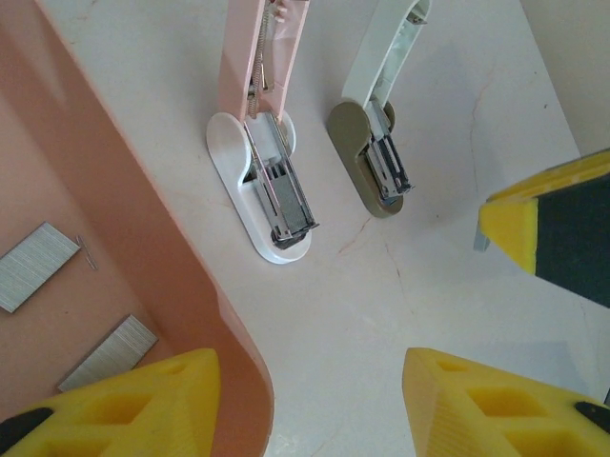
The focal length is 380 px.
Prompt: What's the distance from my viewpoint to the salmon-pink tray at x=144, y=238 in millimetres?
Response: Around 105 mm

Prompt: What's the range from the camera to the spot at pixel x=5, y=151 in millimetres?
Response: Around 112 mm

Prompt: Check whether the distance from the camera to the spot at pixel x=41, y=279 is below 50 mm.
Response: No

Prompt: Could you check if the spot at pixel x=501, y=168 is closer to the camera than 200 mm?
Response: No

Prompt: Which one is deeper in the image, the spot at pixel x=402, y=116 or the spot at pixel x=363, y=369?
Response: The spot at pixel x=402, y=116

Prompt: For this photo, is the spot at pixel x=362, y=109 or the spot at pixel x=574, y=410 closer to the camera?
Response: The spot at pixel x=574, y=410

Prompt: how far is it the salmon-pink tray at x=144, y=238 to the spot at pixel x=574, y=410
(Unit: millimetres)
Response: Around 104 mm

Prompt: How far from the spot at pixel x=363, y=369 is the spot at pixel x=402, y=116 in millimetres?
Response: Around 167 mm

